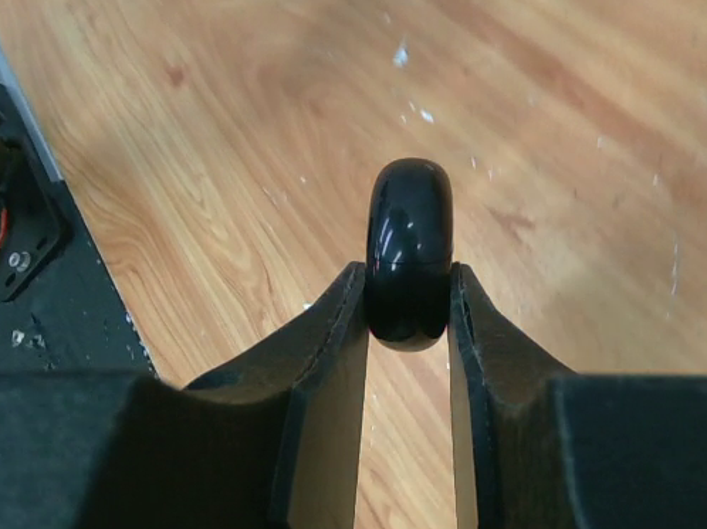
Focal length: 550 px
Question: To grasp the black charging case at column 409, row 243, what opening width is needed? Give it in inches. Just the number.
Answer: 0.8

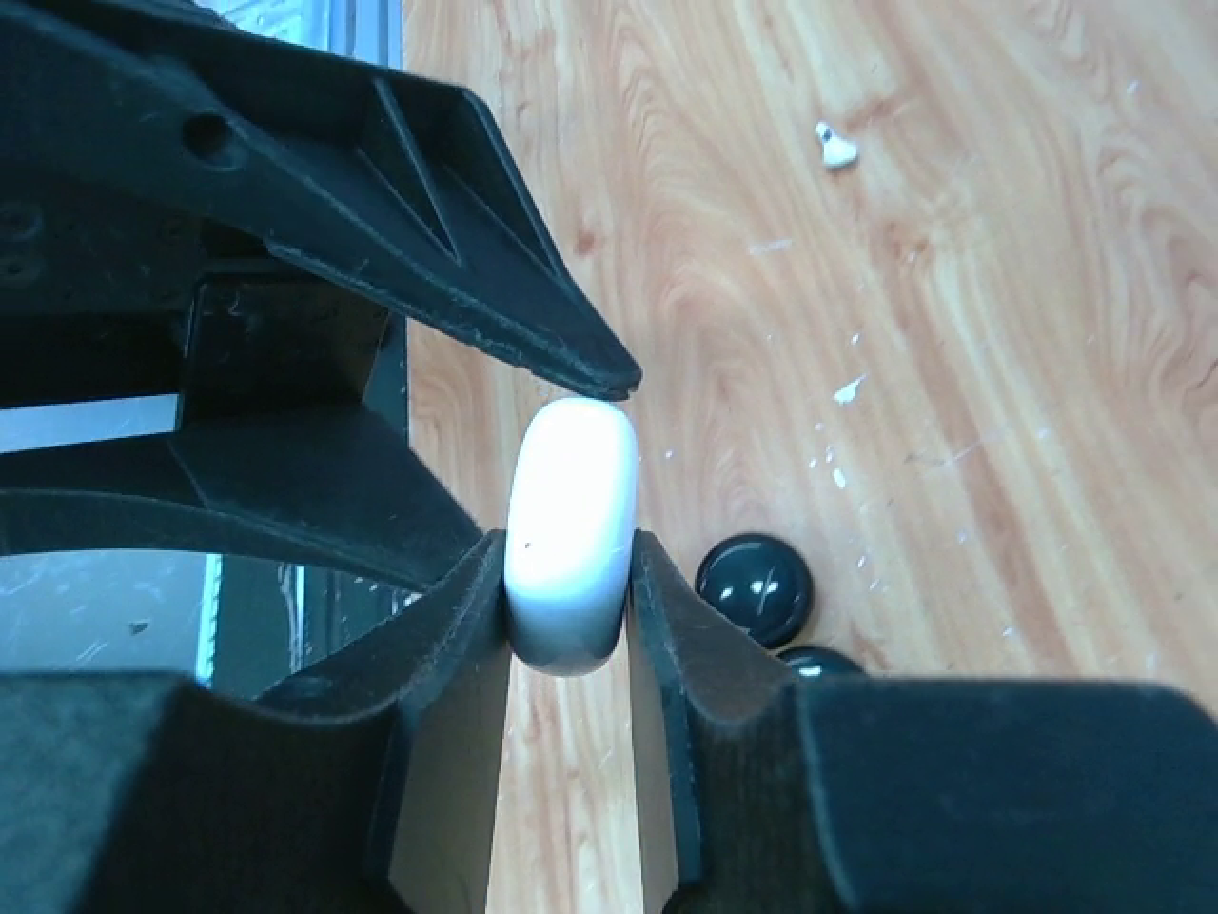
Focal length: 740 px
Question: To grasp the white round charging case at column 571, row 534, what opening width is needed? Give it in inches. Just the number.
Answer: 0.8

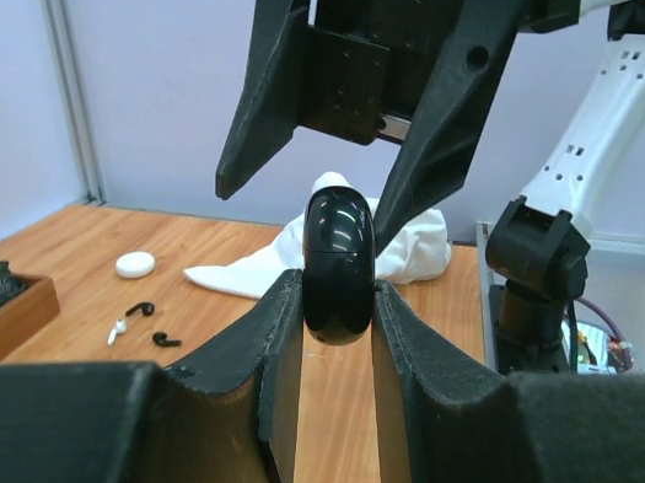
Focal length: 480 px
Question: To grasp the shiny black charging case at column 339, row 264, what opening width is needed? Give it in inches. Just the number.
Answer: 0.7

